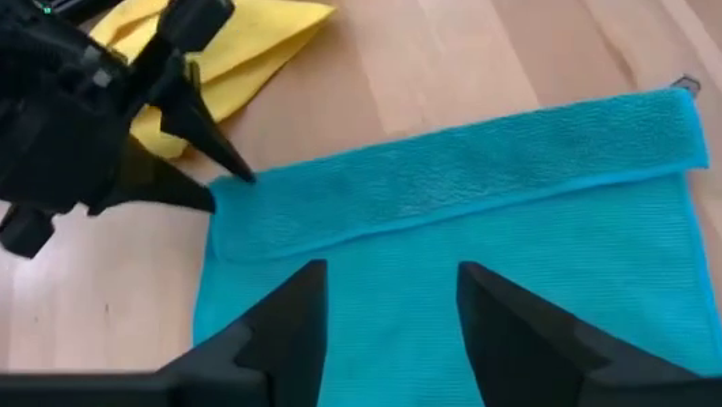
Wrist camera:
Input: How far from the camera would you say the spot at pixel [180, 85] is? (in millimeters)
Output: It's roughly 238 mm from the lens.
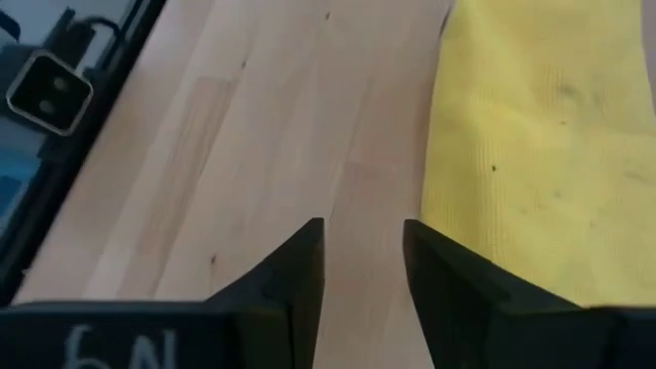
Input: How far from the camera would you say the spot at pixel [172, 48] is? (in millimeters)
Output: It's roughly 266 mm from the lens.
